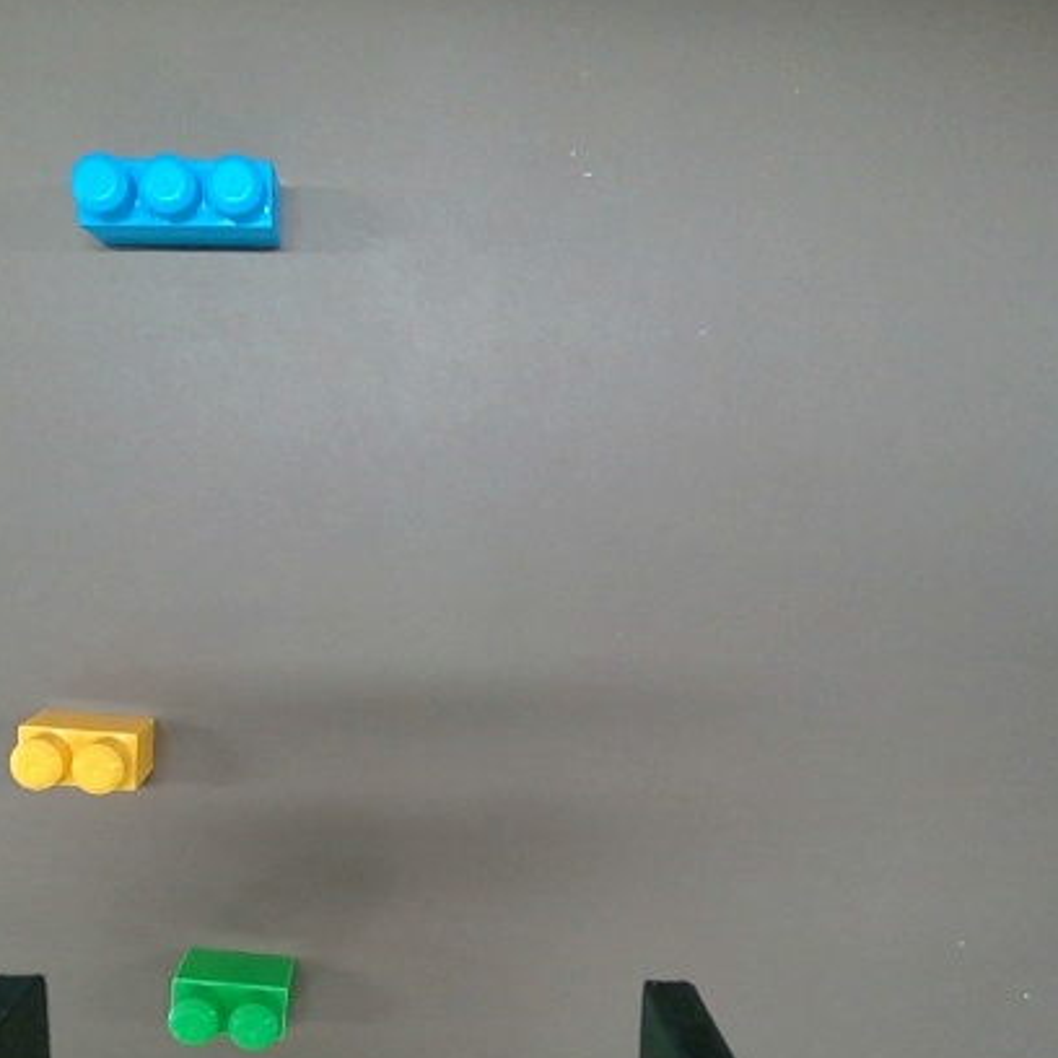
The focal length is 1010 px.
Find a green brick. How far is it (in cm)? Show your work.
Pixel: (234, 994)
Opposite edges: (171, 994), (290, 1006)
Apparent size = sqrt((290 - 171)**2 + (1006 - 994)**2) = 120 px
True size ~ 6.5 cm
Distance from the camera = focal length * true size / apparent size = 1010 * 6.5 / 120 = 54.7 cm
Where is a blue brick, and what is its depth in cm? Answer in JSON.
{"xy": [175, 203], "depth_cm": 47.0}
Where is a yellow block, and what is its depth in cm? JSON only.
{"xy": [86, 753], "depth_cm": 50.8}
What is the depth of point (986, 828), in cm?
57.4
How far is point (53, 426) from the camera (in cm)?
53.4
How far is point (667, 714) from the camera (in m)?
0.562
